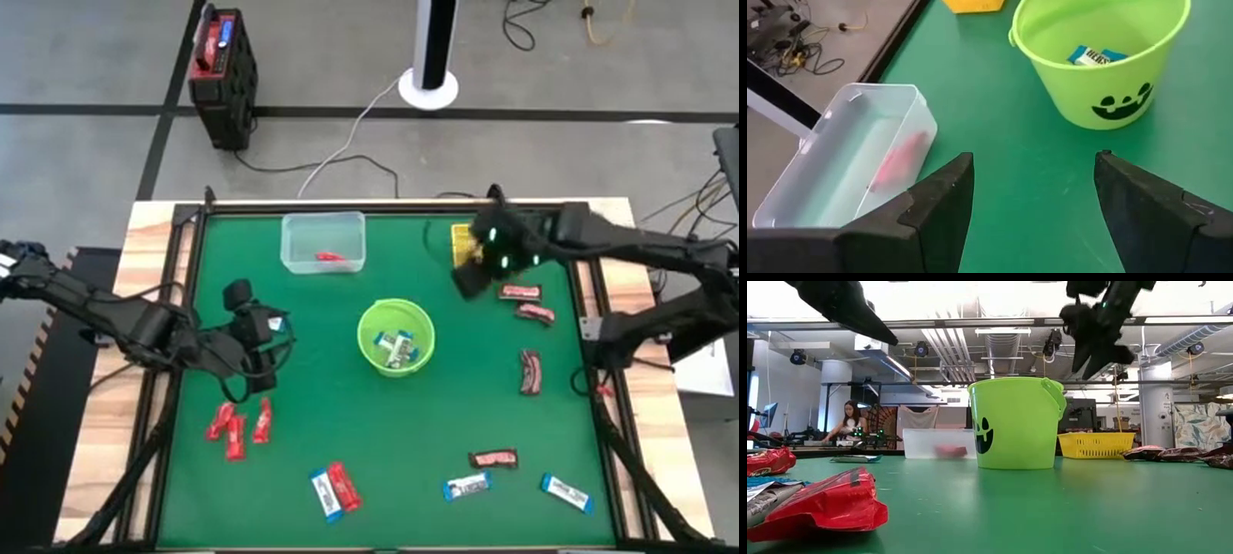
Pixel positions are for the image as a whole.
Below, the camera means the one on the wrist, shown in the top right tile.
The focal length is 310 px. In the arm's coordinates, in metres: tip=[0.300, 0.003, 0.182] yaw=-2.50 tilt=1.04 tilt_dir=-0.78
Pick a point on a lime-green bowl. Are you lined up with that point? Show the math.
Lime-green bowl: at (1103, 43)
Where the gripper would land if it went straight down: (1079, 270)
Offset right in the picture ≈ 0.067 m
Offset up in the picture ≈ 0.236 m
Picture right, in the arm's axes = (cos(yaw), sin(yaw)) = (cos(-2.50), sin(-2.50)) = (-0.801, -0.598)
Picture up, in the arm's axes = (-sin(yaw), cos(yaw)) = (0.598, -0.801)
Move = offset right * picture right + offset up * picture up = 0.067 * (-0.801, -0.598) + 0.236 * (0.598, -0.801) = (0.087, -0.229) m
Target = tip + move = (0.300, 0.003) + (0.087, -0.229) = (0.387, -0.226) m
Distance to move = sqrt(0.087^2 + (-0.229)^2) = 0.245 m
Lined up (within 0.02 m)? 0.245 >= 0.02, so no
